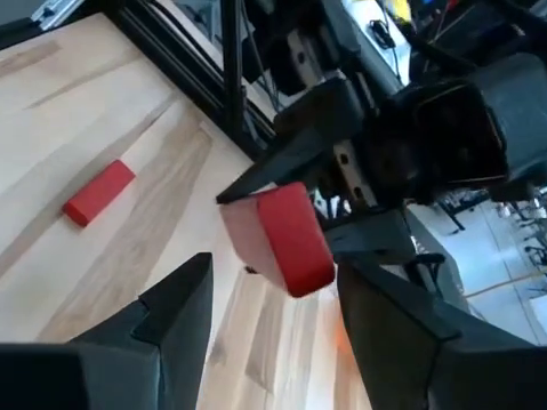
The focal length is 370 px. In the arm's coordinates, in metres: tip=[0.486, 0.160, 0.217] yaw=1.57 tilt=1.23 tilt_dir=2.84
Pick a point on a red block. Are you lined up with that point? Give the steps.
Red block: pixel (99, 192)
Going straight down, the gripper lands at: (274, 270)
Error right in the image ≈ -0.013 m
Error up in the image ≈ 0.171 m
Image right, in the arm's axes = (cos(yaw), sin(yaw)) = (cos(1.57), sin(1.57)) = (0.001, 1.000)
Image up, in the arm's axes = (-sin(yaw), cos(yaw)) = (-1.000, 0.001)
Move = error right * image right + error up * image up = -0.013 * (0.001, 1.000) + 0.171 * (-1.000, 0.001) = (-0.171, -0.013) m
Goal = tip + move = (0.486, 0.160) + (-0.171, -0.013) = (0.315, 0.147) m
Length of the move = sqrt((-0.171)^2 + (-0.013)^2) = 0.171 m
Lined up (within 0.02 m)? 0.171 >= 0.02, so no
